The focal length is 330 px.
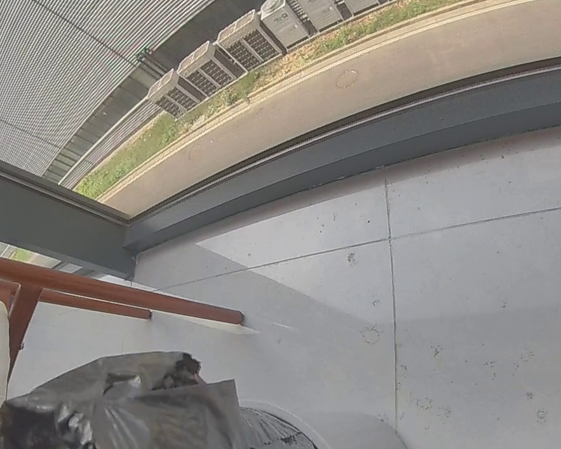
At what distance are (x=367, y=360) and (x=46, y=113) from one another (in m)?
0.764

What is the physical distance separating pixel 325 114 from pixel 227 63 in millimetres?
198

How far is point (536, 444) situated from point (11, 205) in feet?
3.826

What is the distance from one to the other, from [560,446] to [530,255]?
254 millimetres

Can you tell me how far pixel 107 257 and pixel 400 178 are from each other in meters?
0.842

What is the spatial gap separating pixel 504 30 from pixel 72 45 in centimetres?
65.4

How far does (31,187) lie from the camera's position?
77.7cm

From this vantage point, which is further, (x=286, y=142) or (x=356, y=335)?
(x=286, y=142)

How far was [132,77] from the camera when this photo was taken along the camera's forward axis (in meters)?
0.543

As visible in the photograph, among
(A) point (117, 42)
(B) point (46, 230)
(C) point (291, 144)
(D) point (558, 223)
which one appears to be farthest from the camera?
(B) point (46, 230)

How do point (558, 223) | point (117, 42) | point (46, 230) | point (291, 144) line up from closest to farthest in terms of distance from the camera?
point (558, 223)
point (117, 42)
point (291, 144)
point (46, 230)

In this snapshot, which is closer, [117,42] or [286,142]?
[117,42]

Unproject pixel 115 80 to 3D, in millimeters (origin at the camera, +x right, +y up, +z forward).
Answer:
(-287, 263, 547)

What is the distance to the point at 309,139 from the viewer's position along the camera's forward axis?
65.2cm

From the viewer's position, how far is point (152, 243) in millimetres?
930

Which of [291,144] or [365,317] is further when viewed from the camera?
[291,144]

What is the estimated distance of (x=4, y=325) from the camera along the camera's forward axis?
34.7cm

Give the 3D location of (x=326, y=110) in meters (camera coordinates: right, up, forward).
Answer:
(0.083, 0.212, 0.610)

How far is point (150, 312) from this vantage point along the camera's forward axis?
84.0 centimetres

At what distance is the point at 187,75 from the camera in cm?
55.1

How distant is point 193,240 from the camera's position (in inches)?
33.06

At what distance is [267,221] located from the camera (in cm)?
70.3

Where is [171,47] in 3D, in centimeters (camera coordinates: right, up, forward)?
(-16.9, 28.4, 49.8)
